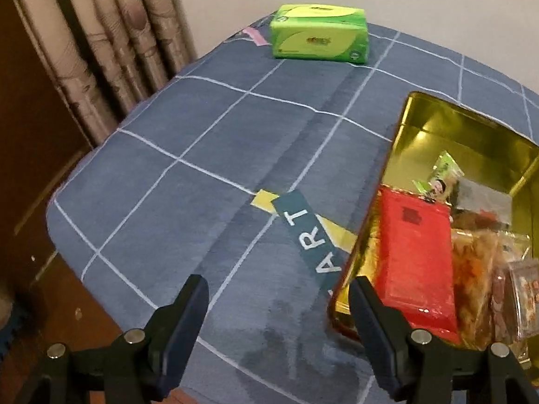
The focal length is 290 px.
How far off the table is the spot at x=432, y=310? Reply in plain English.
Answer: Relative to the table, the height of the spot at x=432, y=310 is 0.051 m.
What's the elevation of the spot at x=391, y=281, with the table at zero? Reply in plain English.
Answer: Measured up from the table, the spot at x=391, y=281 is at 0.051 m.
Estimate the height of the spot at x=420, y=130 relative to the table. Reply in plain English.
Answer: Measured up from the table, the spot at x=420, y=130 is at 0.000 m.
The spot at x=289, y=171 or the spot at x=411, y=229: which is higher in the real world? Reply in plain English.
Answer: Of the spot at x=289, y=171 and the spot at x=411, y=229, the spot at x=411, y=229 is higher.
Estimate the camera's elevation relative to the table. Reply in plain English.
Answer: The lens's height over the table is 0.203 m.
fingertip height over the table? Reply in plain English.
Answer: The tool tip's height over the table is 0.075 m.
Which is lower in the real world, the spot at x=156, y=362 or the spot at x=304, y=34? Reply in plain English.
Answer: Of the spot at x=156, y=362 and the spot at x=304, y=34, the spot at x=304, y=34 is lower.
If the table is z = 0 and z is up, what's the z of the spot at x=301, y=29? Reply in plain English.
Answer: Measured up from the table, the spot at x=301, y=29 is at 0.051 m.
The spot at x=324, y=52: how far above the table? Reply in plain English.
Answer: The spot at x=324, y=52 is 0.015 m above the table.
